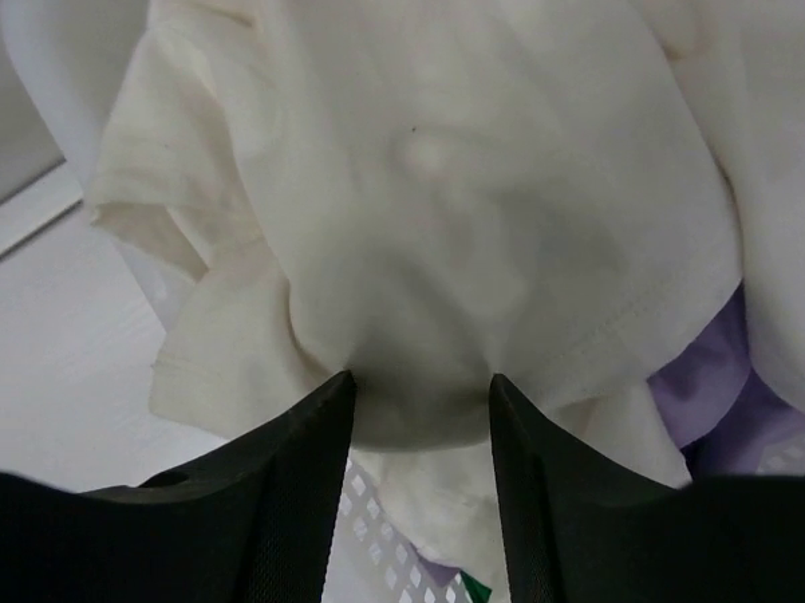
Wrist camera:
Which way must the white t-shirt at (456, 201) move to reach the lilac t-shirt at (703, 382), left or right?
right
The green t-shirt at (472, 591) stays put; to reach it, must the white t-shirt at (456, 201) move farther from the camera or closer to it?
farther
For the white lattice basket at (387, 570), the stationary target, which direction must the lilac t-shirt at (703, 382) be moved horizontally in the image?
left
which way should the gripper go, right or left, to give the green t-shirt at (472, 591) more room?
left
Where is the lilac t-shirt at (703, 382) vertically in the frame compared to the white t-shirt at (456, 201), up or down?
down
